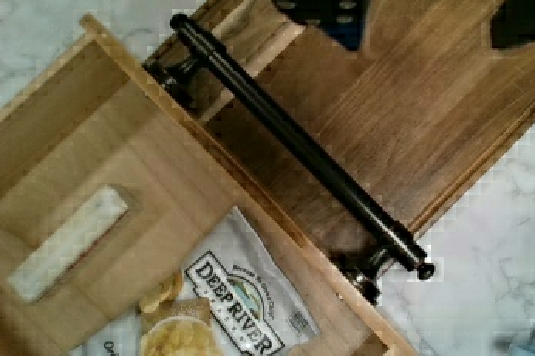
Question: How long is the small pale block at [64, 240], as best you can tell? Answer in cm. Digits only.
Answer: 11.8

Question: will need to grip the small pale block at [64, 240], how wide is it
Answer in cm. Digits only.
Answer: 3.1

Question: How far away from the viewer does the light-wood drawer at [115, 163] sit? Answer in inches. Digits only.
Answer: 17.5

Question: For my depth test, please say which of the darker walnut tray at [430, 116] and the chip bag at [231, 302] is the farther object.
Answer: darker walnut tray

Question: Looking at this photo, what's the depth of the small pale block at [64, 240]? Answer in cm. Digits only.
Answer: 40.3

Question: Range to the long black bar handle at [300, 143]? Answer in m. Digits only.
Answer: 0.388

